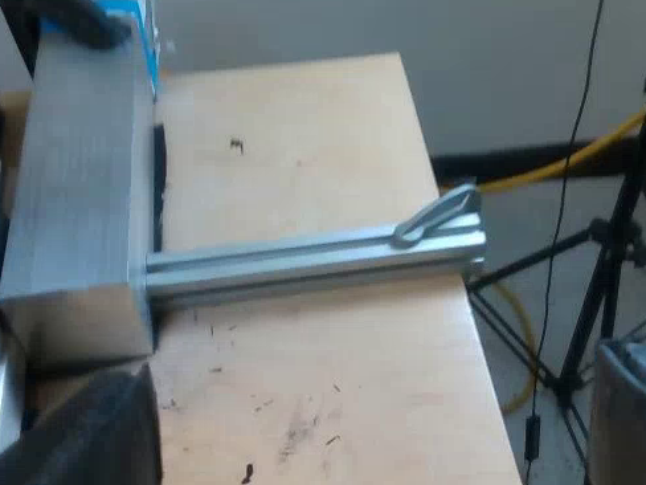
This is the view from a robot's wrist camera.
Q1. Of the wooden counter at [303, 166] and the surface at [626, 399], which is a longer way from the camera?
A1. The wooden counter at [303, 166]

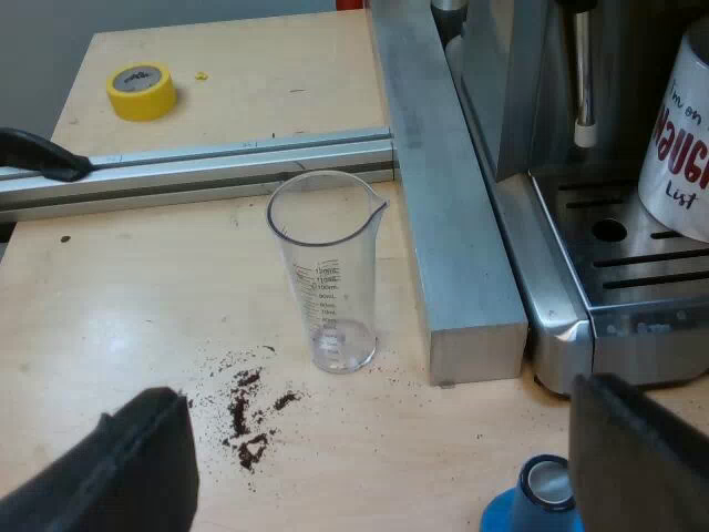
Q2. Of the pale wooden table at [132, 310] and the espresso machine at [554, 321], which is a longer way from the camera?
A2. The pale wooden table

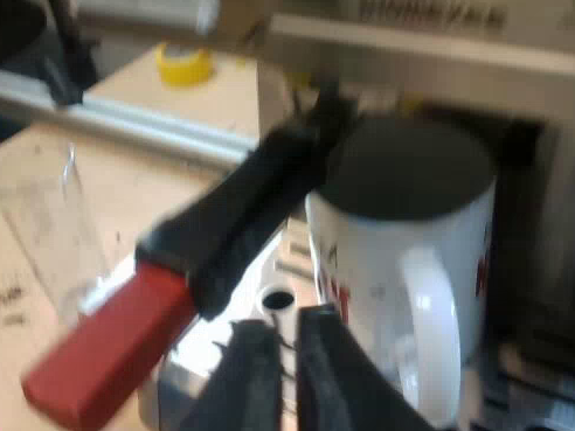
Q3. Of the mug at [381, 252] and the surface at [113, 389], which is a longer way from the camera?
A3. The mug at [381, 252]

